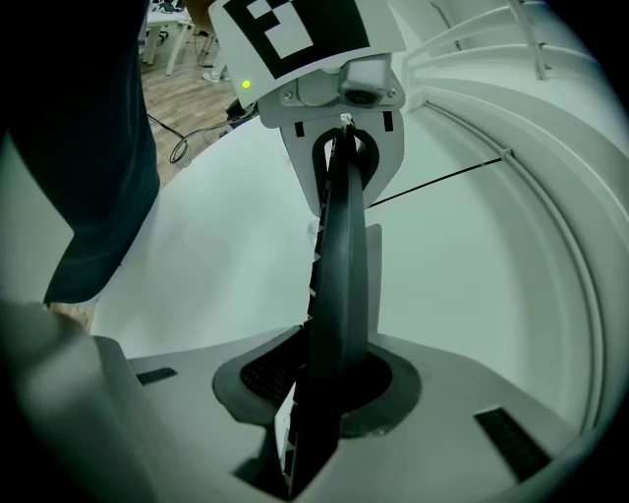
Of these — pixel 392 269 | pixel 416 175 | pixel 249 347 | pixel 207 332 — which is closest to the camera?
pixel 249 347

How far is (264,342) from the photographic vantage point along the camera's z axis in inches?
2.93

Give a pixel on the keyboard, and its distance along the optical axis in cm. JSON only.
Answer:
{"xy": [343, 256], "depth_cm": 8.6}

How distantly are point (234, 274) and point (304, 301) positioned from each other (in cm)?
23.9

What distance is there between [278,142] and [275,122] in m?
0.620

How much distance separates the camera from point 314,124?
3.57 inches

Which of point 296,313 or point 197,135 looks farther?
point 197,135

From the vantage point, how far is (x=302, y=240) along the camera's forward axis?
0.542 meters

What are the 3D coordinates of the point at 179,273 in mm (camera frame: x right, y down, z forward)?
(-305, 43, 263)

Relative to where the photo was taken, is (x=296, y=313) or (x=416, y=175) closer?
(x=296, y=313)

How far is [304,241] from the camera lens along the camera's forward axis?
0.547m

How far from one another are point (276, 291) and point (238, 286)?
0.114 meters

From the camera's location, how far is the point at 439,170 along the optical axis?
29.18 inches

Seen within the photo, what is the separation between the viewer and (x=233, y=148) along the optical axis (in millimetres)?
402

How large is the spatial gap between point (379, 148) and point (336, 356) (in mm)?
144

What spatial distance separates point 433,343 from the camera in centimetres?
39.4

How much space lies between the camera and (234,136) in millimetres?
413

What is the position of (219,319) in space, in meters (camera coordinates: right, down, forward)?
(-0.240, 0.163, 0.317)
